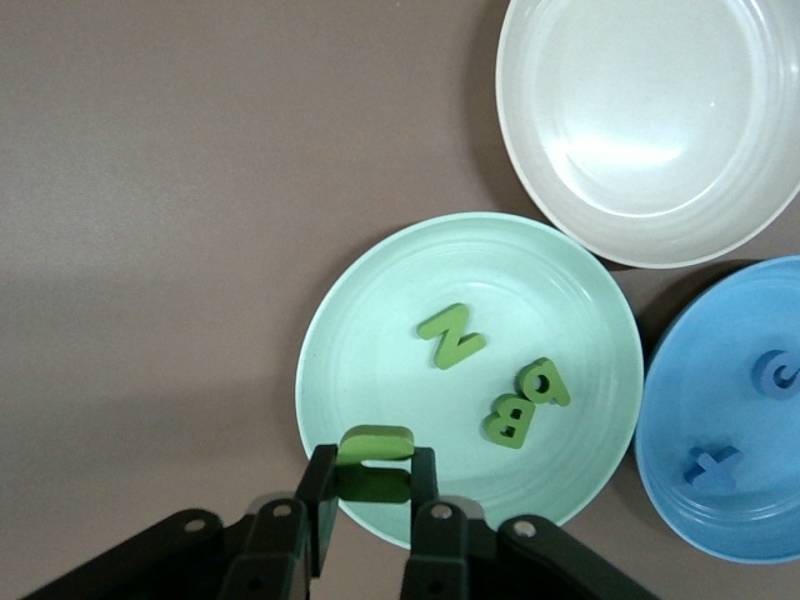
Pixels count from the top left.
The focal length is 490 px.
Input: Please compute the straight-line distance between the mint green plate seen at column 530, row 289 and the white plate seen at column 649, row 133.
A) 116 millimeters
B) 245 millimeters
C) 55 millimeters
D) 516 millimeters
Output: A)
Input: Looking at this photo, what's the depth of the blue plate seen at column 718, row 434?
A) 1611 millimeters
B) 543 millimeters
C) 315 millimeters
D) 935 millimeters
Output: C)
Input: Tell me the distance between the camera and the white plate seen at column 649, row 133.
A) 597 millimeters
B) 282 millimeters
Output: B)
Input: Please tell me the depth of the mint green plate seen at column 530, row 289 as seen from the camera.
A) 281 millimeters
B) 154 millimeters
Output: A)
